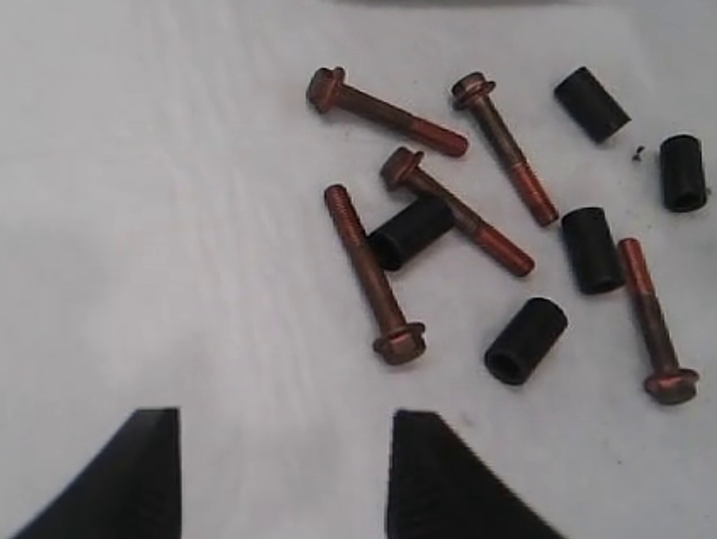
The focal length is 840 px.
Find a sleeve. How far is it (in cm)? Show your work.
Location: (682, 170)
Endpoints: (675, 137), (688, 211)
Span in the image = sqrt((688 - 675)^2 + (211 - 137)^2) = 75 px
True span: about 3.6 cm
Depth = focal length * true span / span in the image = 840 * 3.6 / 75 = 40.3 cm
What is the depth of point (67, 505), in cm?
8.8
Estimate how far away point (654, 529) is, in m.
0.322
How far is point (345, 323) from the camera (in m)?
0.323
